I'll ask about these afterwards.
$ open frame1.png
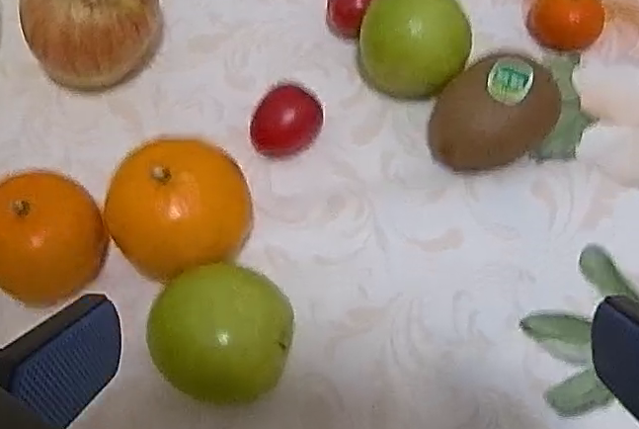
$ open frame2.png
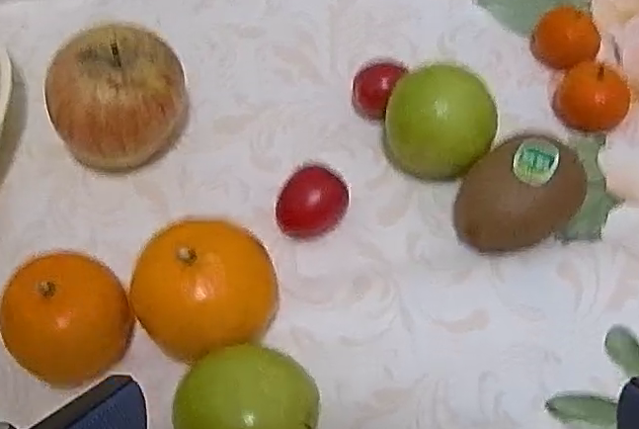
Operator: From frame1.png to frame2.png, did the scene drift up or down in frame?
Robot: Down.
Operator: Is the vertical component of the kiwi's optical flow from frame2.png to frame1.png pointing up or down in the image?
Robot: Up.
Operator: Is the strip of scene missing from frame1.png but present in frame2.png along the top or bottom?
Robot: Top.
